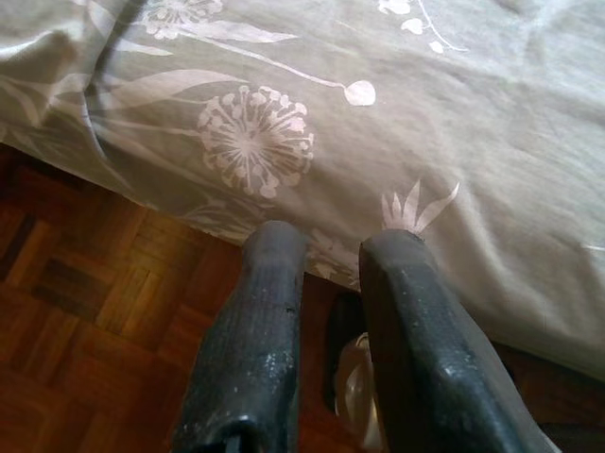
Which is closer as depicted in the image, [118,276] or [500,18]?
[500,18]

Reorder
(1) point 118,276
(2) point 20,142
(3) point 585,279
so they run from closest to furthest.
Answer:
(3) point 585,279
(2) point 20,142
(1) point 118,276

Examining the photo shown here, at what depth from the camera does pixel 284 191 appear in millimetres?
267

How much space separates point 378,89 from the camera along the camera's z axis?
259mm

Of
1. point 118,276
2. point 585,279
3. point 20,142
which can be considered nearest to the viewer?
point 585,279

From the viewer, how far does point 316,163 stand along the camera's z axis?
0.259m

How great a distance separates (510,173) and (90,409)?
771 mm

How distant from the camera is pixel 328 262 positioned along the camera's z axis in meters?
0.298

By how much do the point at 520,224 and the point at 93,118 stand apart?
303mm

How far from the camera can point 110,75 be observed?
26.0 cm

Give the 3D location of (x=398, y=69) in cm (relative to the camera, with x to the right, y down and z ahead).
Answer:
(6.7, -10.9, 26.0)

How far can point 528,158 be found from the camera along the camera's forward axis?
0.253 metres

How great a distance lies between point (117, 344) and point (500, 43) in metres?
0.729

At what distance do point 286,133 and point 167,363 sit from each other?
23.01 inches

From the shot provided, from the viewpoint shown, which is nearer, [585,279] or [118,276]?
[585,279]

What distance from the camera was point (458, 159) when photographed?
0.831ft

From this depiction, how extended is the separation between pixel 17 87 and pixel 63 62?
1.54 inches

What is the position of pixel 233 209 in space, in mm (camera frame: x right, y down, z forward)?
(-52, -13, 288)

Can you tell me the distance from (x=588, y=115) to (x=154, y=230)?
26.37 inches

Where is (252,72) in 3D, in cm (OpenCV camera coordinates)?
(-3.3, -10.6, 25.9)

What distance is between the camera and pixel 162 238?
0.718 meters

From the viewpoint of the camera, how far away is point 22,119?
277 mm
